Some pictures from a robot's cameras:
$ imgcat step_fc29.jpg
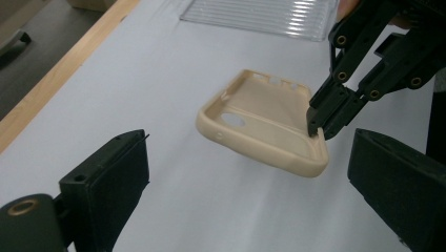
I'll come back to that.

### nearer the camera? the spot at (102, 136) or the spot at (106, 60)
the spot at (102, 136)

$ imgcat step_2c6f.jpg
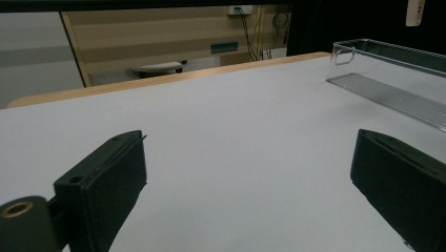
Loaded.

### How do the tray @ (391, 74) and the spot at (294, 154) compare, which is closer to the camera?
the spot at (294, 154)

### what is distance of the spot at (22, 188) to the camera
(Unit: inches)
approx. 8.3 in

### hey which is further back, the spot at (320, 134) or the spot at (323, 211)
the spot at (320, 134)

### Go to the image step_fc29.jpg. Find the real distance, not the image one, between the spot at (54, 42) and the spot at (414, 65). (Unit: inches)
approx. 80.6 in

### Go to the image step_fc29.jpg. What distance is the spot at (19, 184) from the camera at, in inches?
approx. 11.8 in

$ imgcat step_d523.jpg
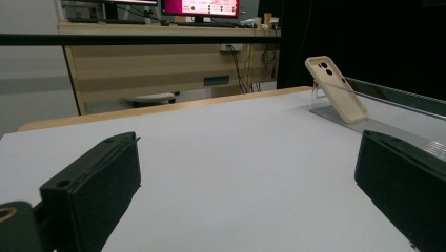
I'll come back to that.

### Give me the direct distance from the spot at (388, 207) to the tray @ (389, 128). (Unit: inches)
approx. 17.4 in

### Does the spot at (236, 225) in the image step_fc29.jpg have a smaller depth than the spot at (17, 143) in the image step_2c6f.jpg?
yes

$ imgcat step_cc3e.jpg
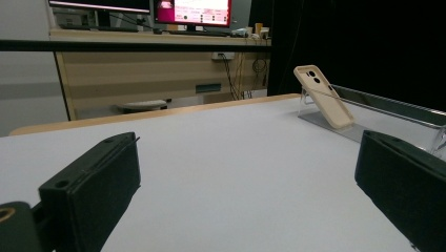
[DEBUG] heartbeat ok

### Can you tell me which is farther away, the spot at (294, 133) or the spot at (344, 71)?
the spot at (344, 71)

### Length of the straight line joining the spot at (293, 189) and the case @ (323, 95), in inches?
approx. 11.0 in

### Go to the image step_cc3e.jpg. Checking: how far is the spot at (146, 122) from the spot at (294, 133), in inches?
approx. 11.5 in

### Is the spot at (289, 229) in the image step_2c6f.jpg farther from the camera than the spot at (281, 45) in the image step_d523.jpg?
no

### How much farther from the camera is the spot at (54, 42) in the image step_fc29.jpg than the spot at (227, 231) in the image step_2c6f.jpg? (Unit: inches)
56.3 in

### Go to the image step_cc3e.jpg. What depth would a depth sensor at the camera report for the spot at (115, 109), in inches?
approx. 80.9 in

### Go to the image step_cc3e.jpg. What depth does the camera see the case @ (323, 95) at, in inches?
approx. 19.1 in

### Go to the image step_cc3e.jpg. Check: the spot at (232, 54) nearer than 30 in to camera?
no

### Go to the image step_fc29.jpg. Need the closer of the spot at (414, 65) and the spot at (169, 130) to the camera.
the spot at (414, 65)

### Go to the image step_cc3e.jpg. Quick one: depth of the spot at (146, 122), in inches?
approx. 17.7 in

